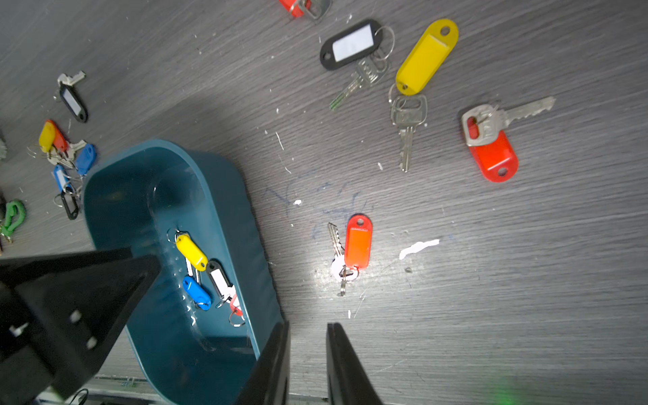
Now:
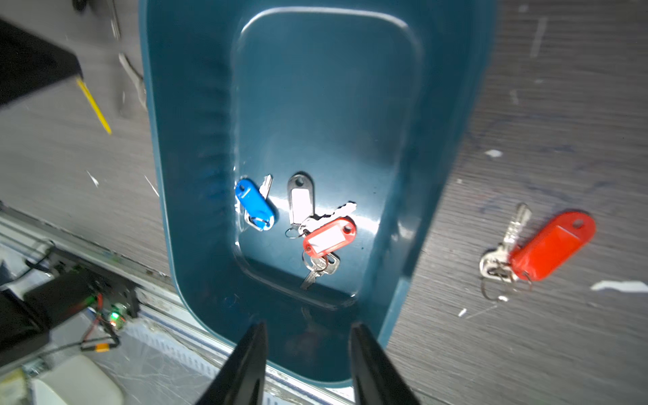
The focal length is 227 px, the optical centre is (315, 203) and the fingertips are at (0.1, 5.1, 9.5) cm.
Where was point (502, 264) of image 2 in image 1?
[344, 267]
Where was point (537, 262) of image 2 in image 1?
[358, 256]
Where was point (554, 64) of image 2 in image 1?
[293, 149]
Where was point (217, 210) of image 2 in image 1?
[169, 309]
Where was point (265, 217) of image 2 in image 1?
[203, 300]
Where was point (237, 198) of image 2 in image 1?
[185, 293]
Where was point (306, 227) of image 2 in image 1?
[228, 295]
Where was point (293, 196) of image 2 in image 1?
[213, 277]
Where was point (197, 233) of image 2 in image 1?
[157, 331]
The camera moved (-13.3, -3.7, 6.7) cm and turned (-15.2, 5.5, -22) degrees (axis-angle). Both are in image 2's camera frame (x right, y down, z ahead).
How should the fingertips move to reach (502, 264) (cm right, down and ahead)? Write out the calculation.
Same point in image 1: (344, 267)
Lens distortion: small
With the camera's turn undone = (344, 267) rotated by (15.2, -5.5, 22) degrees = (308, 208)
Parallax in x = 308 − 502 = -194 px
Pixels from centre = 308 − 315 = -7 px
Depth = (focal length × move right − pixels from centre × move ahead) ÷ parallax = (227 × (-13.3) − (-7) × 6.7) ÷ (-194) = (-3019.1 − (-46.9)) ÷ (-194) = -2972.2 ÷ (-194) = 15.3 cm
Right of the camera ≈ 12.7 cm
Down from the camera ≈ 3.9 cm
Offset = (right, down, depth) − fingertips = (12.7, 3.9, 15.3) − (0.1, 5.1, 9.5) = (12.6, -1.2, 5.8) cm
Would closing now pinch that exact spot? no
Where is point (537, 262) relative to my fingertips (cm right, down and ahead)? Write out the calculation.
Same point in image 1: (358, 256)
Lens distortion: small
With the camera's turn undone = (358, 256) rotated by (15.2, -5.5, 22) degrees = (324, 204)
Parallax in x = 324 − 537 = -213 px
Pixels from centre = 324 − 315 = 9 px
Depth = (focal length × move right − pixels from centre × move ahead) ÷ parallax = (227 × (-13.3) − 9 × 6.7) ÷ (-213) = (-3019.1 − 60.3) ÷ (-213) = -3079.4 ÷ (-213) = 14.5 cm
Right of the camera ≈ 14.2 cm
Down from the camera ≈ 3.5 cm
Offset = (right, down, depth) − fingertips = (14.2, 3.5, 14.5) − (0.1, 5.1, 9.5) = (14.1, -1.6, 5.0) cm
Would closing now pinch that exact spot? no
